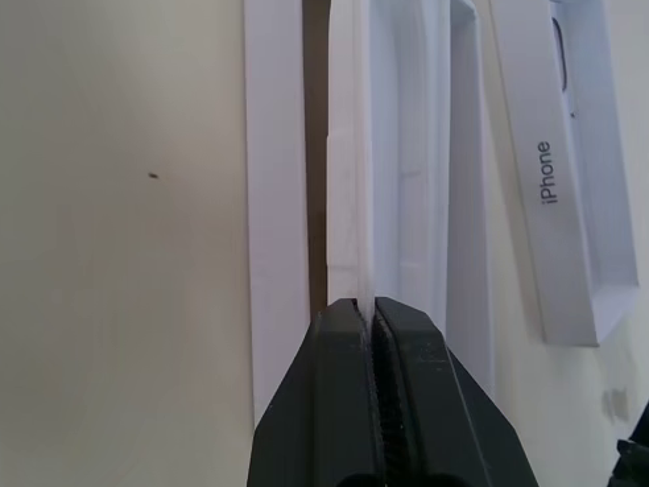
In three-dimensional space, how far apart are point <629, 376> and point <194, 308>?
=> 397 mm
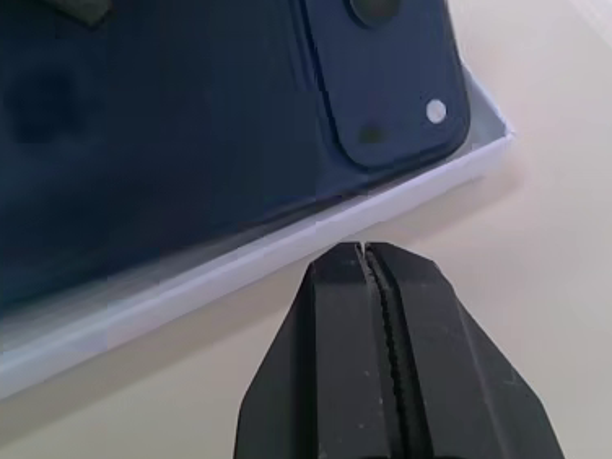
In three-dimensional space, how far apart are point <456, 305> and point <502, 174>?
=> 121 mm
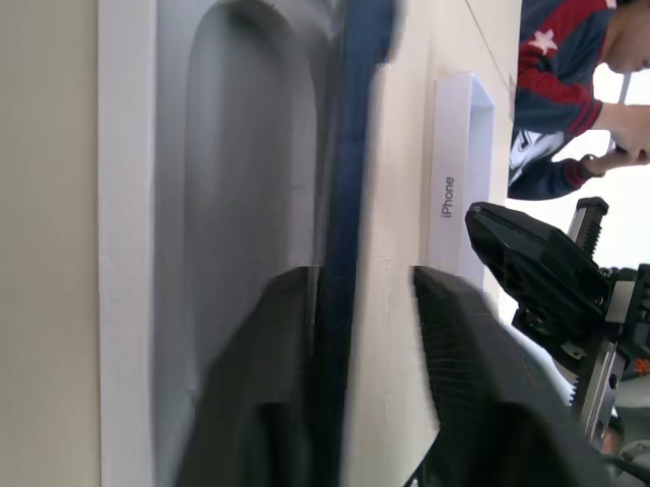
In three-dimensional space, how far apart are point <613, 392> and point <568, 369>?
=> 18 mm
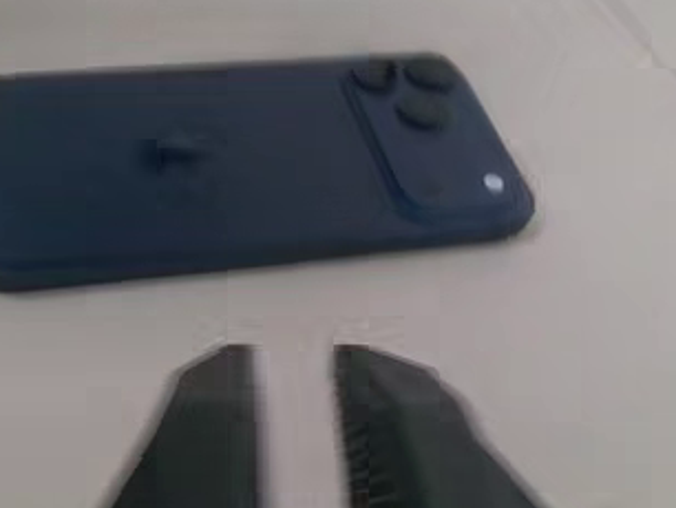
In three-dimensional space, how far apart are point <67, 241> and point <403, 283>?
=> 85 mm
